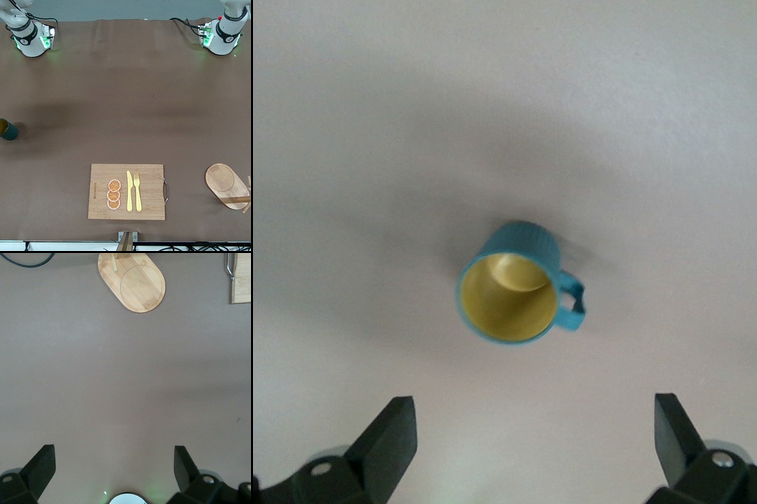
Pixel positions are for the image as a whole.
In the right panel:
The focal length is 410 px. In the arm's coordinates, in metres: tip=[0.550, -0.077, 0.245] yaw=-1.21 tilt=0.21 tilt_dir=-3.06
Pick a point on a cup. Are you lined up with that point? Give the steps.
Cup: pixel (509, 298)
Spot straight below the gripper: (562, 236)
Gap right in the picture ~ -0.052 m
Gap up in the picture ~ -0.059 m
Picture right, in the arm's axes = (cos(yaw), sin(yaw)) = (cos(-1.21), sin(-1.21)) = (0.353, -0.936)
Picture up, in the arm's axes = (-sin(yaw), cos(yaw)) = (0.936, 0.353)
Move = gap right * picture right + gap up * picture up = -0.052 * (0.353, -0.936) + (-0.059) * (0.936, 0.353) = (-0.074, 0.028) m
Goal = tip + move = (0.550, -0.077) + (-0.074, 0.028) = (0.476, -0.049) m
Distance to move = sqrt((-0.074)**2 + 0.028**2) = 0.079 m
Lined up (within 0.02 m)? 0.079 >= 0.02, so no
